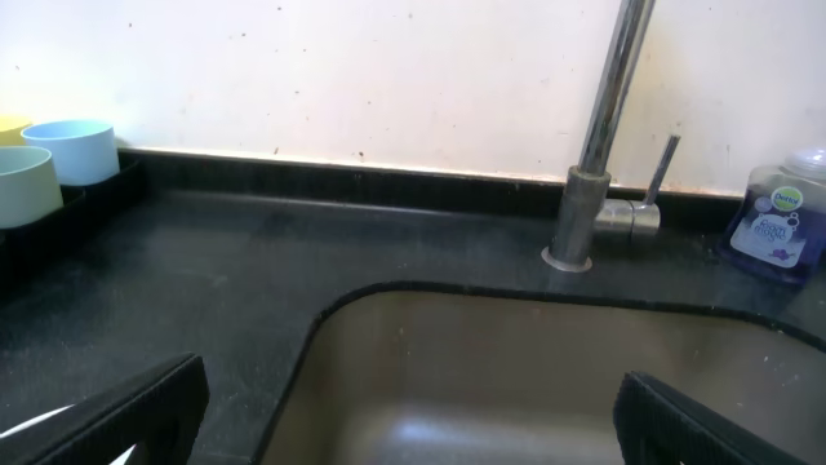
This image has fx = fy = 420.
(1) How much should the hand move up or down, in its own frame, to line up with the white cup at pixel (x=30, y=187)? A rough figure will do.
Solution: Down 2 inches.
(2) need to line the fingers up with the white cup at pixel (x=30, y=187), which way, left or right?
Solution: Left.
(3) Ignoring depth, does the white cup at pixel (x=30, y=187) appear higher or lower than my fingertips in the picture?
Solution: Higher.
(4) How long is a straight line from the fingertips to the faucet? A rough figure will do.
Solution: 13 inches.
